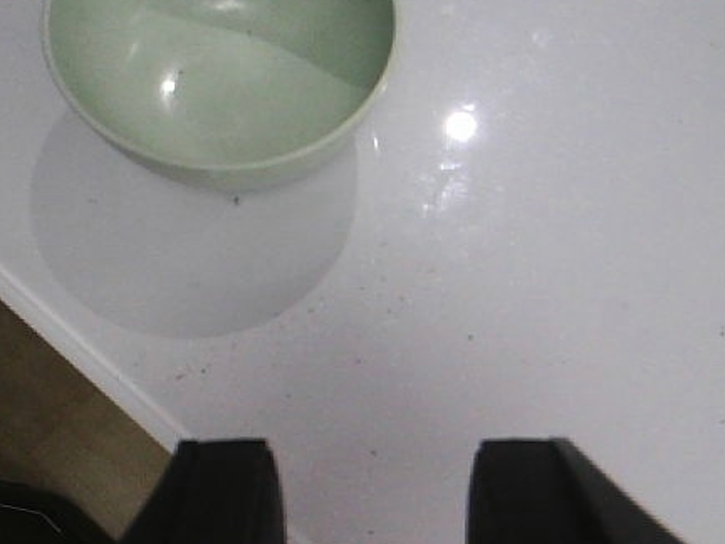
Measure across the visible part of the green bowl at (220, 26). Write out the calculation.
Physical span ≈ 12.8 cm
Opposite edges: (44, 41), (391, 41)
Span in pixels = 391 - 44 = 347 px
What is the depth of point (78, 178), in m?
0.351
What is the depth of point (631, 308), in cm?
34.7
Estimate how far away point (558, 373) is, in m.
0.333
